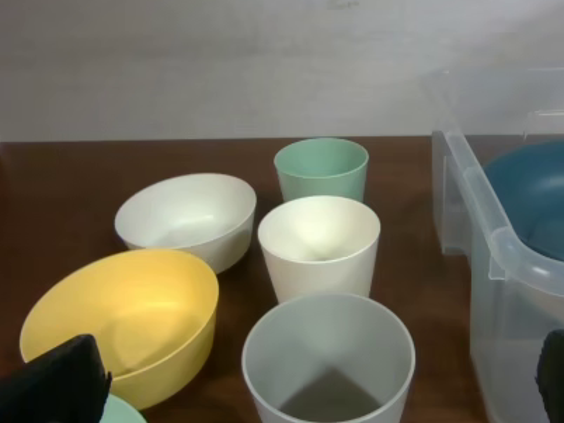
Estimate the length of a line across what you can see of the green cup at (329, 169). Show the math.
Actual size ≈ 7.7 cm
Opposite edges: (276, 168), (365, 170)
Size in the image = sqrt((365 - 276)^2 + (170 - 168)^2) = 89 px
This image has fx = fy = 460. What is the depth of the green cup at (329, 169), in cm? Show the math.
Distance = focal length * actual size / size in the image = 460 * 7.7 / 89 = 39.8 cm
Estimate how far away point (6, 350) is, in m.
0.327
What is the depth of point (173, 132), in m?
0.651
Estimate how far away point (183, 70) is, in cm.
60.7
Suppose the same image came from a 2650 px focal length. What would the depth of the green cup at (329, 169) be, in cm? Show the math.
Distance = focal length * actual size / size in the image = 2650 * 7.7 / 89 = 229.3 cm
